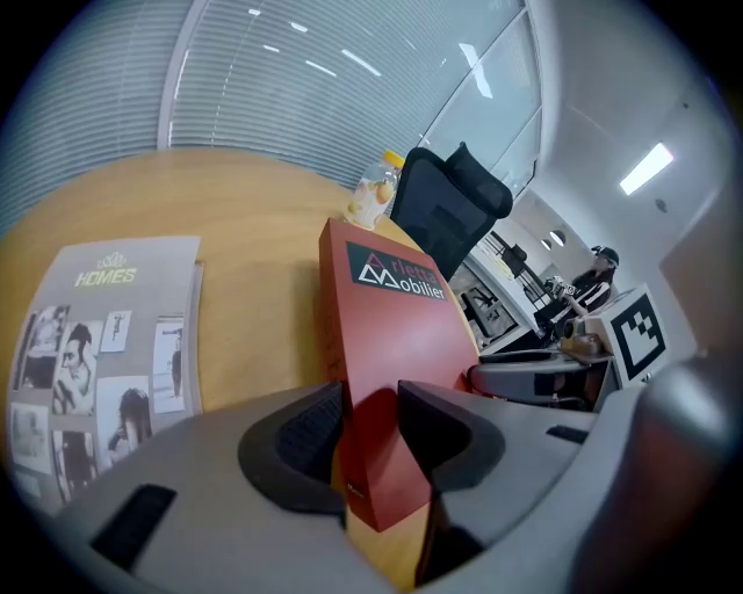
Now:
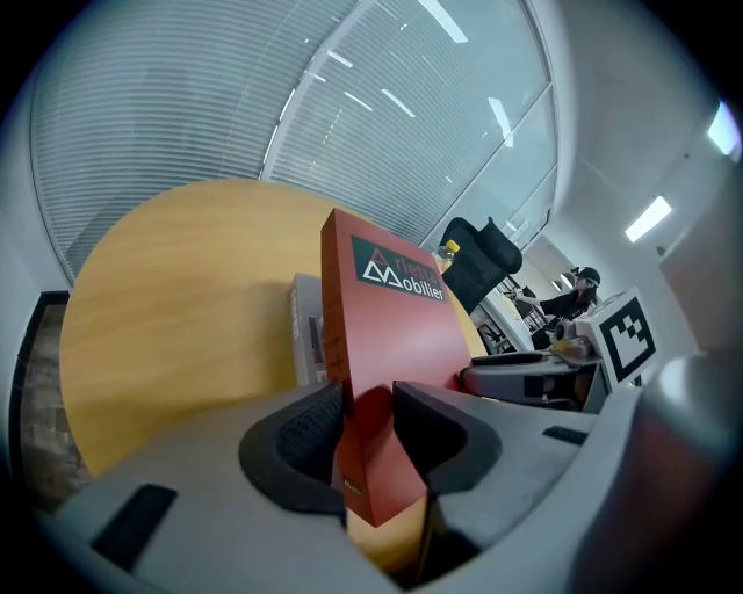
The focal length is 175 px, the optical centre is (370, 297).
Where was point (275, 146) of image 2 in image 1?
[165, 112]
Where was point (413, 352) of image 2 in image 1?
moved
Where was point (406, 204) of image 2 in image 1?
[354, 148]
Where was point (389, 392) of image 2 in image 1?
on the gripper
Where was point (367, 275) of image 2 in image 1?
moved
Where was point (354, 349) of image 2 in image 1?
moved
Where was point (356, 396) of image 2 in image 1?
on the gripper
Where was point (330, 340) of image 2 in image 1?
on the gripper
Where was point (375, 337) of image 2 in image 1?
moved
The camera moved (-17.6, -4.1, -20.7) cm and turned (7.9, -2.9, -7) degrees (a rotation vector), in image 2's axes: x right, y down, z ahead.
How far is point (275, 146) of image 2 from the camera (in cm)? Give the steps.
In image 1: (165, 112)
Lens distortion: too large to triangulate
Depth by eye ≈ 45.8 cm
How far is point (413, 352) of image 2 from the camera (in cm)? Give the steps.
In image 1: it moved, so can't triangulate
Depth by eye ≈ 13.1 cm
